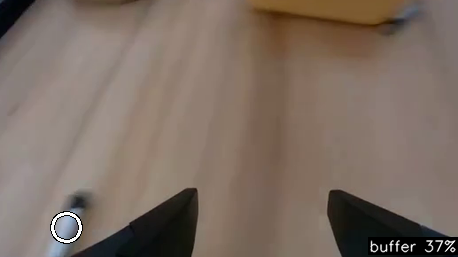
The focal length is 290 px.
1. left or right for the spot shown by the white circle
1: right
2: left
2
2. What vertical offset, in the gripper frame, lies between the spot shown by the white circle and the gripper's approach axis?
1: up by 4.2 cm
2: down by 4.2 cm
2
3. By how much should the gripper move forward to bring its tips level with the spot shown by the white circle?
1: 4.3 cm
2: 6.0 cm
1
